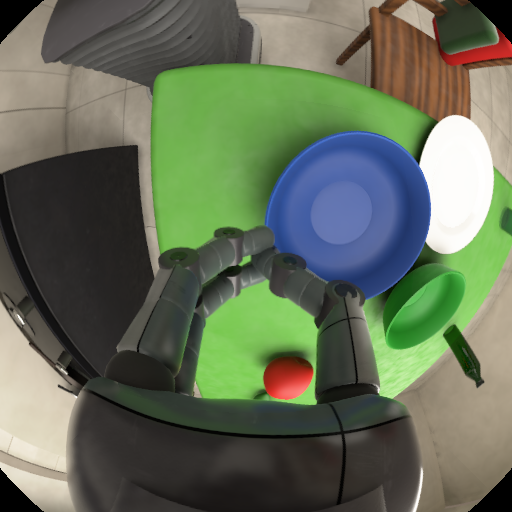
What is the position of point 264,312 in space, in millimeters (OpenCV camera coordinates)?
(16, 106, 365)

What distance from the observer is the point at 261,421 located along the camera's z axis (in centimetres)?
2.6

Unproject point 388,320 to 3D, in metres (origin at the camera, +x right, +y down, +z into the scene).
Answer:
(0.225, 0.110, 0.277)

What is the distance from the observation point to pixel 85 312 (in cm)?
63.8

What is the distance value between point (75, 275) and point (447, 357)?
16.025 ft

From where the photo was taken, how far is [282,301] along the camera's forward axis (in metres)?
0.349

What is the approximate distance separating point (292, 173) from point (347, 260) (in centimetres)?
16.1

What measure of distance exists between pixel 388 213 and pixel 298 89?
8.19 inches

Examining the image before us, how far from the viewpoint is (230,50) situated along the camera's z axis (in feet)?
1.327

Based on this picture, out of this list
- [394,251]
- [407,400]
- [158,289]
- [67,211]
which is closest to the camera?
[158,289]

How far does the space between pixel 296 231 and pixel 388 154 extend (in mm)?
157

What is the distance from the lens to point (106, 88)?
2.217 feet

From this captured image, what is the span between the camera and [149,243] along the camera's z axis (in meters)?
1.215

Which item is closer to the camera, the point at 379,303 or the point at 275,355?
the point at 379,303

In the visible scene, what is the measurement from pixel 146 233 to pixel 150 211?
16.3 centimetres

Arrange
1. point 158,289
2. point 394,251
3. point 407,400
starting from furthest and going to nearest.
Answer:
point 407,400
point 394,251
point 158,289

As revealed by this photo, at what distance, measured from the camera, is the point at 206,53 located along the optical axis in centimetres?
30.2

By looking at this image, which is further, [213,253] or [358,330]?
[213,253]

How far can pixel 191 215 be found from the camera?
0.906ft

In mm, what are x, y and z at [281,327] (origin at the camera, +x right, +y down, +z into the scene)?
(52, 144, 385)

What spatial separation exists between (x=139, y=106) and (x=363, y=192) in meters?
1.232

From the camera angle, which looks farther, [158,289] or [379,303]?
[379,303]

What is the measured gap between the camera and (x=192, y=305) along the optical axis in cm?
6.5
